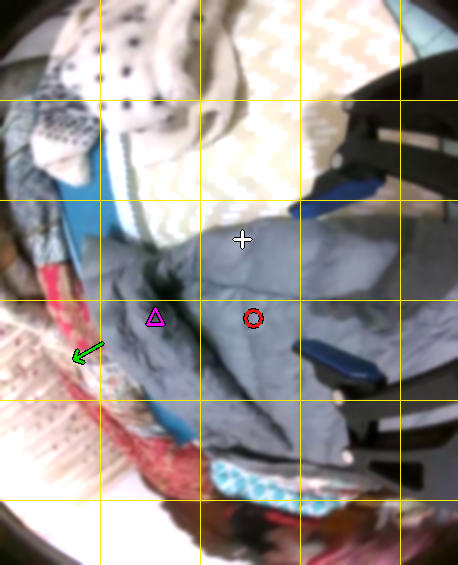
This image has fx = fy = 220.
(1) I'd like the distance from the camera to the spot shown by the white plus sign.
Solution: about 153 mm
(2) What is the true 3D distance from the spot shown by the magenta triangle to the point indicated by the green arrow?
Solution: about 543 mm
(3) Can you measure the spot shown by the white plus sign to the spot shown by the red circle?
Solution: about 63 mm
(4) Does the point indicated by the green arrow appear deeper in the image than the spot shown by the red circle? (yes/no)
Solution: yes
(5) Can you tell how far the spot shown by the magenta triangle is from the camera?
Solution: about 194 mm
